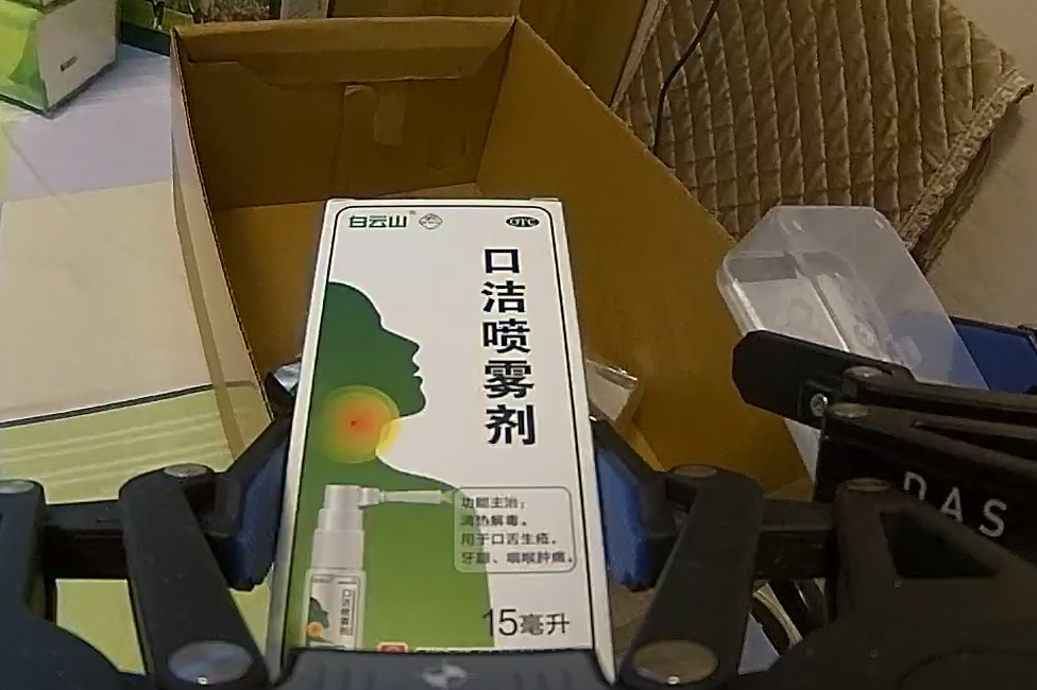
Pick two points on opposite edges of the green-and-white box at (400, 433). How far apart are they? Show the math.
True size ≈ 5.2 cm
Edges: (292, 431), (589, 438)
Size in the image = sqrt((589 - 292)^2 + (438 - 431)^2) = 297 px
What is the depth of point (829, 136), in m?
0.696
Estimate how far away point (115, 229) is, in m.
0.453
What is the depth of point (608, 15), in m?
0.969
